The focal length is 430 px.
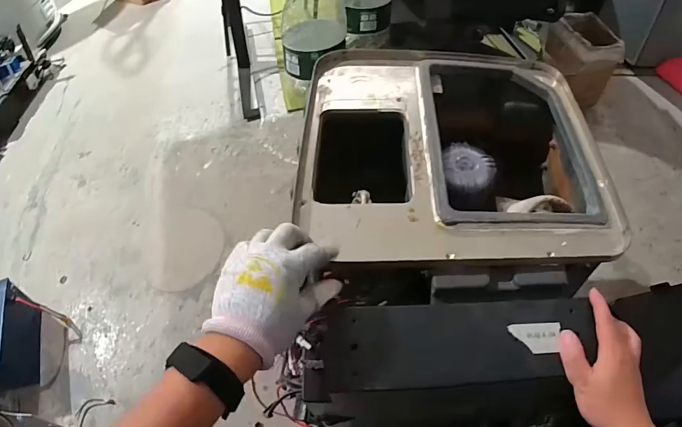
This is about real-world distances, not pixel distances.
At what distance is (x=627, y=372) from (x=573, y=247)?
0.515ft

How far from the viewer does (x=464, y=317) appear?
380 millimetres

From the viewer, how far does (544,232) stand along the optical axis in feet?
1.427

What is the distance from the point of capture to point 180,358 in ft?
0.967

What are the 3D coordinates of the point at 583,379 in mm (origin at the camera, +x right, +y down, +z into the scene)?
(208, 145, 315)

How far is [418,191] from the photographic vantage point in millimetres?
476

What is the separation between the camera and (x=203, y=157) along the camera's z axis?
1370 mm

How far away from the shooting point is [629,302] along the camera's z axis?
0.871m

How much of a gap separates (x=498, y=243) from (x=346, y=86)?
305mm

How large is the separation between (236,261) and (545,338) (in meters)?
0.288

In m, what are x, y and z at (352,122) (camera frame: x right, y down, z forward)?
(0.041, -0.378, 1.772)

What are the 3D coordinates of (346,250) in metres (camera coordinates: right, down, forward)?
(0.005, 0.036, 0.427)

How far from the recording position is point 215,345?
0.999 ft

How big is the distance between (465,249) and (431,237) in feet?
0.121

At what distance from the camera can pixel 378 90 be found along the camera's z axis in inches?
22.85

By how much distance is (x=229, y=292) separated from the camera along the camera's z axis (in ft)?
1.100
